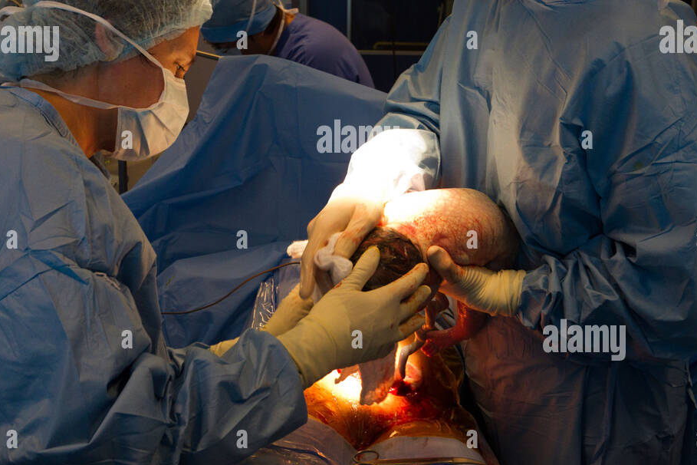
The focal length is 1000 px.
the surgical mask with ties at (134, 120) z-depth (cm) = 118.4
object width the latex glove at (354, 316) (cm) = 9.3
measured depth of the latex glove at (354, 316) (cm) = 112.0
